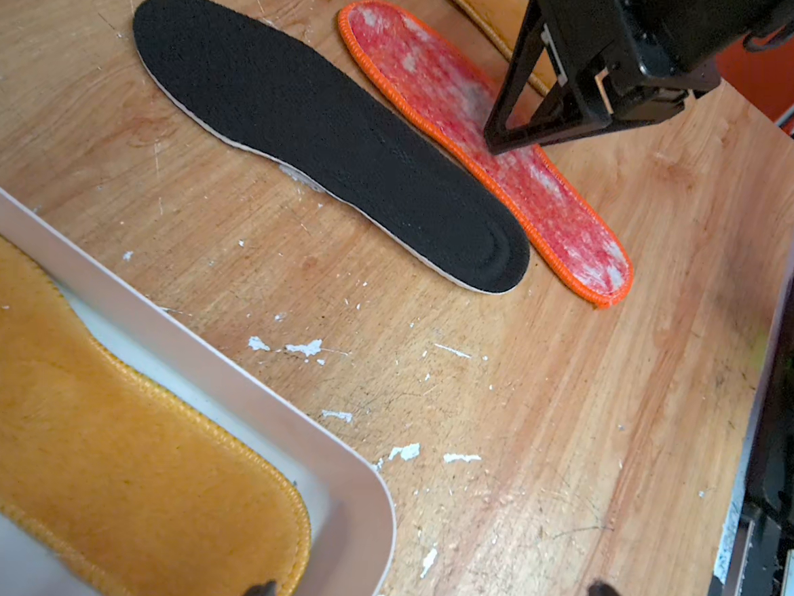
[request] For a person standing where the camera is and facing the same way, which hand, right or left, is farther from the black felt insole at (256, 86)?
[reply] right
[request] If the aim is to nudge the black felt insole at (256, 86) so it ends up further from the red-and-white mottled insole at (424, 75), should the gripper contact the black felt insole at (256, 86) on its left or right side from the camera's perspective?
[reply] right
